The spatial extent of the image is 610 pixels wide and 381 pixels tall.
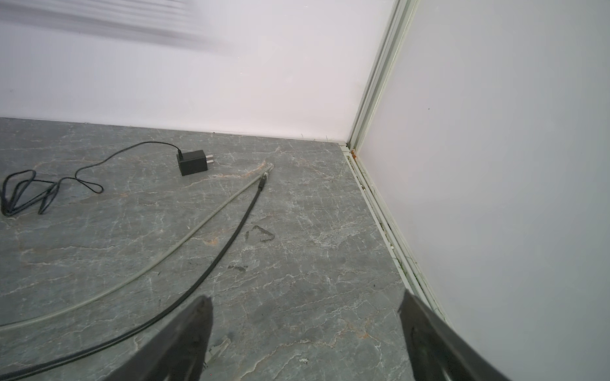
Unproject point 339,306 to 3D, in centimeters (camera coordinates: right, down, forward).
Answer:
(5.0, 15.7, 32.5)

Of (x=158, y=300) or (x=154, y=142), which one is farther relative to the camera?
(x=154, y=142)

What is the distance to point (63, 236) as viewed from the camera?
318mm

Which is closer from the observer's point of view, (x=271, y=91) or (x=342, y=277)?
(x=342, y=277)

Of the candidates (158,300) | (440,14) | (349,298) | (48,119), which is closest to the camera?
(158,300)

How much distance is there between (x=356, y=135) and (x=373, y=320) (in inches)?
18.56

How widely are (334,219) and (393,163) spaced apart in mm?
212

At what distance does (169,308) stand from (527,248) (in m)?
0.460

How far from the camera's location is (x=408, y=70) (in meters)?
0.475

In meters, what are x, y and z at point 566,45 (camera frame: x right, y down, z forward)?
(0.301, -0.156, 0.243)

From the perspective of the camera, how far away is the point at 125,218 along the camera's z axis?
354 millimetres

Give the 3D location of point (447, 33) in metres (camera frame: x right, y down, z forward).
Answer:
(0.257, -0.264, 0.384)

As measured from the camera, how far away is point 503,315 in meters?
0.310

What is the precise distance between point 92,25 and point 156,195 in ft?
1.097

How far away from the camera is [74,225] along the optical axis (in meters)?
0.331

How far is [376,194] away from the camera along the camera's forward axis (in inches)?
22.09

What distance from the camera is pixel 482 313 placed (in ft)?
1.104

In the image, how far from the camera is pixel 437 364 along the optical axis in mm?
74

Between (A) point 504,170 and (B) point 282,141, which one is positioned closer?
(A) point 504,170

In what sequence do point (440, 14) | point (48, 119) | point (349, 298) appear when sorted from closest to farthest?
point (349, 298) → point (440, 14) → point (48, 119)

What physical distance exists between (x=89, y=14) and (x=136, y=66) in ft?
0.314

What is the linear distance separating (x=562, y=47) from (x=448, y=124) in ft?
0.504

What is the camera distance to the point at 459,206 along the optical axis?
0.368 metres
